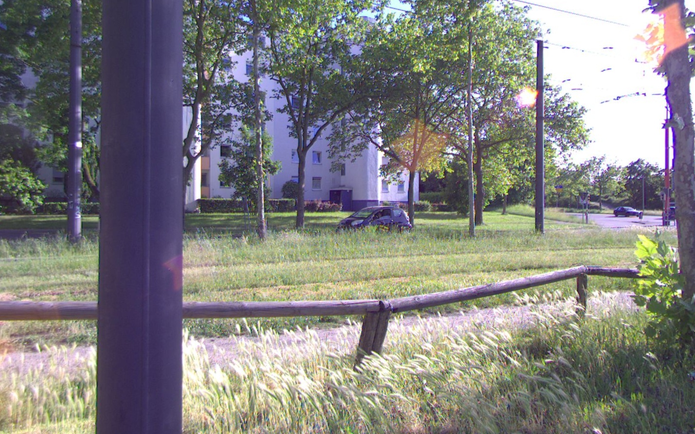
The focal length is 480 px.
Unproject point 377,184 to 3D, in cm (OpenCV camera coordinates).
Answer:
(361, -383, 5820)

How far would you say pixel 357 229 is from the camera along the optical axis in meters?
17.1

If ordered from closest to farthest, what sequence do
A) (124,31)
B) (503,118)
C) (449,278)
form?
(124,31) → (449,278) → (503,118)

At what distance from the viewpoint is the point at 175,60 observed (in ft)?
6.34

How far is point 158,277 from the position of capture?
795 cm

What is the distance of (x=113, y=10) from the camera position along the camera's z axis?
5.61ft

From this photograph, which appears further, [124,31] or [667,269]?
[667,269]

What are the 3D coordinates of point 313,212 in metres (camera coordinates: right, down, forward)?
(-2.72, -0.34, 38.10)

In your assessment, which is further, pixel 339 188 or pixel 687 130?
pixel 339 188

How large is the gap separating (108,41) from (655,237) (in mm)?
4706

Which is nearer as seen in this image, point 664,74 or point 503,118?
point 664,74

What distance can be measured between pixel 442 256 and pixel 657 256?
6.28m

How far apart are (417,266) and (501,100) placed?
20722mm

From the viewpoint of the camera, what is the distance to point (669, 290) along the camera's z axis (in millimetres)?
4576

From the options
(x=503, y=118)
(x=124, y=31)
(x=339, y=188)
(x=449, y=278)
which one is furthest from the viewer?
(x=339, y=188)

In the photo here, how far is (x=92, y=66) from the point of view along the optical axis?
1.74m

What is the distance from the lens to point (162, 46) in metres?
1.84

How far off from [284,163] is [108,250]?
4040 cm

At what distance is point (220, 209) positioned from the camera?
37.2 m

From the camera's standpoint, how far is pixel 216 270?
27.8 feet

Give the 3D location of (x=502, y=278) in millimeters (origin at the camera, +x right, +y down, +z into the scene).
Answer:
(2465, 939, 7772)

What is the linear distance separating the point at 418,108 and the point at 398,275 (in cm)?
2734

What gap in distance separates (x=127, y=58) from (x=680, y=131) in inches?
183
